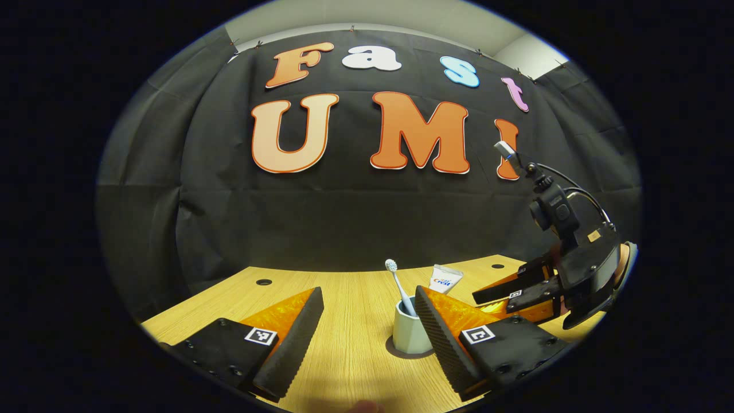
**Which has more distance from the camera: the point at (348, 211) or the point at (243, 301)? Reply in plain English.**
Out of the point at (243, 301) and the point at (348, 211), the one further from the camera is the point at (348, 211).

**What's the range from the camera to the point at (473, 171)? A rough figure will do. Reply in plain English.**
The estimated depth of the point at (473, 171) from the camera is 641 mm.

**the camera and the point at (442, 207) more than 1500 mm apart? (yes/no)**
No.

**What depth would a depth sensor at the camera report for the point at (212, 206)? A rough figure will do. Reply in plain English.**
Measured from the camera, the point at (212, 206) is 525 mm away.

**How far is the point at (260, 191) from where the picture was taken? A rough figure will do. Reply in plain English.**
The distance between the lens and the point at (260, 191) is 577 mm.

